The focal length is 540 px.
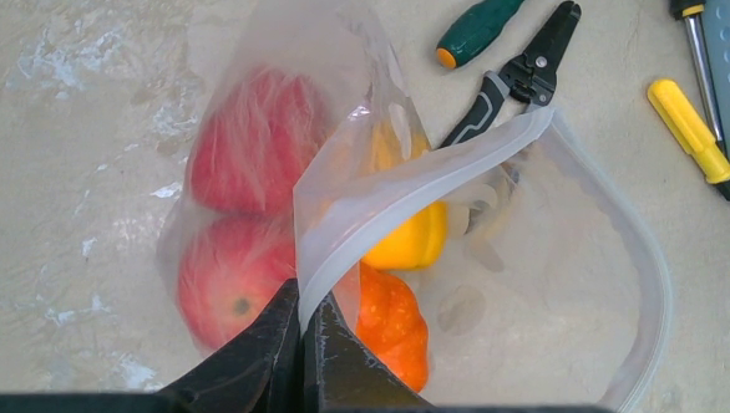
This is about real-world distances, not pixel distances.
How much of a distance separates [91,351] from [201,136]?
16.0 cm

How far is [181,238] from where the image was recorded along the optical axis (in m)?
0.340

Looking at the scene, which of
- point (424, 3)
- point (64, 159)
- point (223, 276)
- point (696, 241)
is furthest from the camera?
point (696, 241)

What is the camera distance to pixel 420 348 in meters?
0.259

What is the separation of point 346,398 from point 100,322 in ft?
1.044

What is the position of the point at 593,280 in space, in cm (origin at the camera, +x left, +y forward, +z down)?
(-15.9, 38.4, 5.2)

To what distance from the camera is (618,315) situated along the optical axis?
1.273 feet

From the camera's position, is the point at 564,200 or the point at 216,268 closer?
the point at 216,268

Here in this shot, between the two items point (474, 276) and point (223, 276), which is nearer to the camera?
point (223, 276)

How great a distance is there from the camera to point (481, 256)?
0.372m

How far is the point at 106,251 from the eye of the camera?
0.339m

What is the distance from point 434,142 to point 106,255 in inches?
8.99

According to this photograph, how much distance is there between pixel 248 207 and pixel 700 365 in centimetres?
34.1

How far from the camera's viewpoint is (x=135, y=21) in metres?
0.341

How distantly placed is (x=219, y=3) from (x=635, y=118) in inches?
11.74

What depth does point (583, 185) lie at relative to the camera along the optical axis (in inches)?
15.17

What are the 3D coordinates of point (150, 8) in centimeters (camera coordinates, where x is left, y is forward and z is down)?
(14.1, 34.2, -13.0)

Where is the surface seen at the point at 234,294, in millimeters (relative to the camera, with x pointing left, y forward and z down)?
(65, 265, 44)

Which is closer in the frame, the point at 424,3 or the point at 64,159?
the point at 64,159

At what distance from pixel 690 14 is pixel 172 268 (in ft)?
1.279

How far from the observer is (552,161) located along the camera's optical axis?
0.381 m

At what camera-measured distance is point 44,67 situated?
0.333 metres

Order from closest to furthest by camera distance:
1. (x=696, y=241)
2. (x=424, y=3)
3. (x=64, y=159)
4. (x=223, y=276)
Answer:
(x=223, y=276)
(x=64, y=159)
(x=424, y=3)
(x=696, y=241)
